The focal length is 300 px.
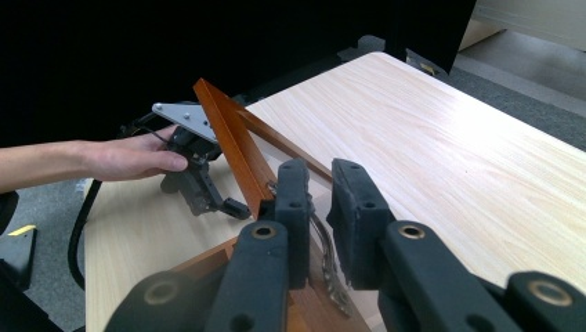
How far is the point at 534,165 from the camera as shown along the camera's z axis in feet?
1.21

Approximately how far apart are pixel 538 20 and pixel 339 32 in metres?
0.86

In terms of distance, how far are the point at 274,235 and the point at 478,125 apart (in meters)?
0.46

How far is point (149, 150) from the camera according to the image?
352mm

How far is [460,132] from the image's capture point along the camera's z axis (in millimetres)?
427

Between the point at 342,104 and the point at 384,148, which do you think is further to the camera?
the point at 342,104

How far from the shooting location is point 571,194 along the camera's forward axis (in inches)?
13.17

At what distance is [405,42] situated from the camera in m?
1.48

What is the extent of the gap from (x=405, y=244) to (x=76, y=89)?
1.11 metres

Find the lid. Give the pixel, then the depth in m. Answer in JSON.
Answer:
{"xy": [228, 139], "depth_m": 0.167}

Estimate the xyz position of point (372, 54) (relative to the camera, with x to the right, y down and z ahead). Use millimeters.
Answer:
(163, -226, 612)

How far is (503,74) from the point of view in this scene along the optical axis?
5.146 ft

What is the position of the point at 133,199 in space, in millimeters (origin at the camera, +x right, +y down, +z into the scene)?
(-234, 50, 441)

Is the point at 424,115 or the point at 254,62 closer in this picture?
the point at 424,115

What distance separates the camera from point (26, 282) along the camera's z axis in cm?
118.3

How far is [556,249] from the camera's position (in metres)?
0.30

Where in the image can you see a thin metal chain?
[325, 260]

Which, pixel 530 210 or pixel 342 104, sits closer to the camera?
pixel 530 210

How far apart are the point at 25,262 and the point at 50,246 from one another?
0.09 metres
